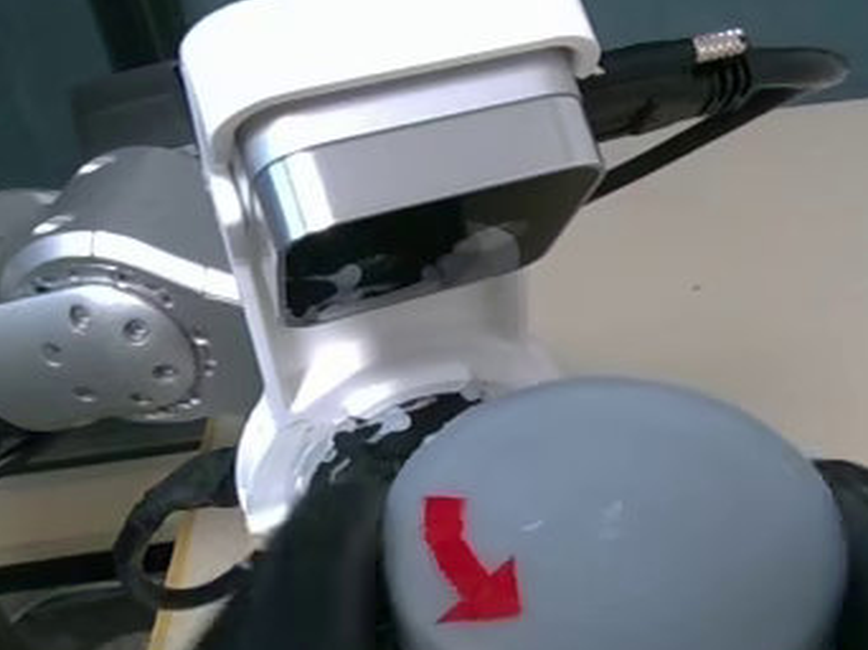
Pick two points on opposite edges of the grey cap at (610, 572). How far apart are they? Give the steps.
True size ~ 4.6 cm
Endpoints: (387, 572), (843, 572)
Size in the image = 843 - 387 = 456 px
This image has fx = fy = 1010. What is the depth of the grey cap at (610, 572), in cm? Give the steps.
Depth = focal length * true size / size in the image = 1010 * 4.6 / 456 = 10.2 cm
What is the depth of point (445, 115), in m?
0.14
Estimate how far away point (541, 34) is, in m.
0.14
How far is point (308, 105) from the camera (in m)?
0.14
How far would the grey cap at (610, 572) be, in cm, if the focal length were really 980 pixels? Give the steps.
Depth = focal length * true size / size in the image = 980 * 4.6 / 456 = 9.9 cm
